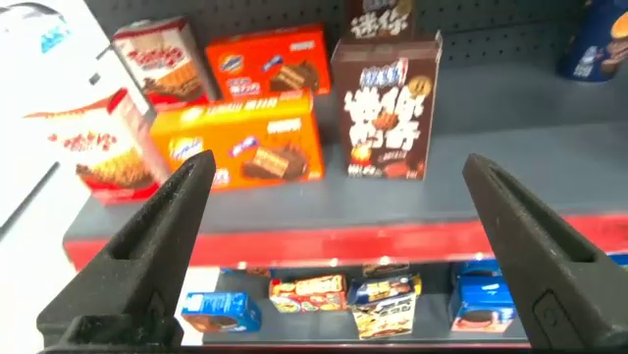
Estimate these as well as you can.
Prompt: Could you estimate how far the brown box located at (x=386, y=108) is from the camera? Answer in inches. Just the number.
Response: 12.0

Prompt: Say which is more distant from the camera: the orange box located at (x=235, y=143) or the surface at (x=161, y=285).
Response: orange box located at (x=235, y=143)

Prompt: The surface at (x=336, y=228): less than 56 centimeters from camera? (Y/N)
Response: Y

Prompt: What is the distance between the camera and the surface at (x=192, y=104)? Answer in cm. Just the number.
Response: 52.4

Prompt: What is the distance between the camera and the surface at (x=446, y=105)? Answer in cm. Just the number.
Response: 45.4

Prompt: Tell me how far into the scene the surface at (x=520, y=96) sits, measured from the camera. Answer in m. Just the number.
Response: 0.443

